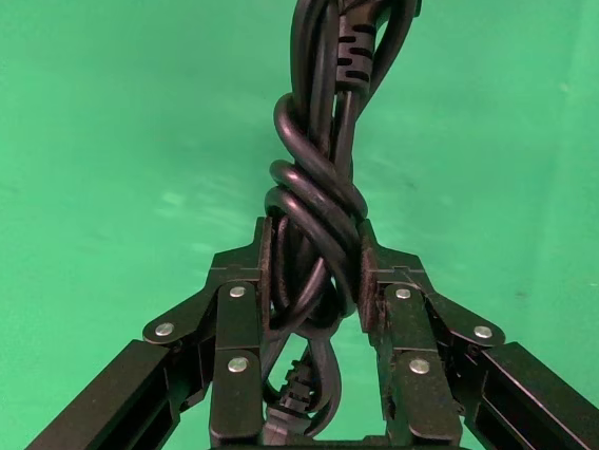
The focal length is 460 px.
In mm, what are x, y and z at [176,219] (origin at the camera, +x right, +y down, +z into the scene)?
(-65, -3, 243)

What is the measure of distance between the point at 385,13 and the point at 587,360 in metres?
0.234

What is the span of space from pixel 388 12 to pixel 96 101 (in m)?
0.158

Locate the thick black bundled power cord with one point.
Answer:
(315, 199)

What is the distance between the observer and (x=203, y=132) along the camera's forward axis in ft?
0.771

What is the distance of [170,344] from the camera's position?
4.11 inches

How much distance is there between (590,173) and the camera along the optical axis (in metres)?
0.245

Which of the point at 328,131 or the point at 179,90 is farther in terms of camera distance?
the point at 179,90

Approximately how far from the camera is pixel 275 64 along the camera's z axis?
231 mm

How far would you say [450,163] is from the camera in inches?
9.50

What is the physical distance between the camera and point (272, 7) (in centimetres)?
22.5

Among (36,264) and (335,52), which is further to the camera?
(36,264)

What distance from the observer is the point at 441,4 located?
0.749 ft

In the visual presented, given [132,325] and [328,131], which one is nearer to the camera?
[328,131]

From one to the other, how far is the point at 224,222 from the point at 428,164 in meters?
0.112

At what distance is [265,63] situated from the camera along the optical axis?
0.230 meters

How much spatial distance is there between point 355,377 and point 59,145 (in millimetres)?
204

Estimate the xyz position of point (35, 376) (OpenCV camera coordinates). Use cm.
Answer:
(-15.1, 8.7, 25.5)
